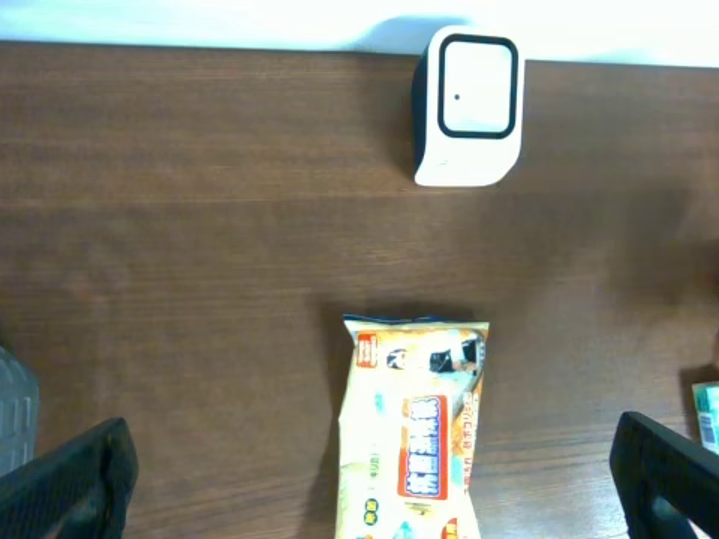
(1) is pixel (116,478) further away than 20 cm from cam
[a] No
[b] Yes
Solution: a
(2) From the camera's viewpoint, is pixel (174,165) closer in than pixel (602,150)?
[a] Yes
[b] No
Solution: a
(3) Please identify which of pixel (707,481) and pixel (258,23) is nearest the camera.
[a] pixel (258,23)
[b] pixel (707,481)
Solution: b
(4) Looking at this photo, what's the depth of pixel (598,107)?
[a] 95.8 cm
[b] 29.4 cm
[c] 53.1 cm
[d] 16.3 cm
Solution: c
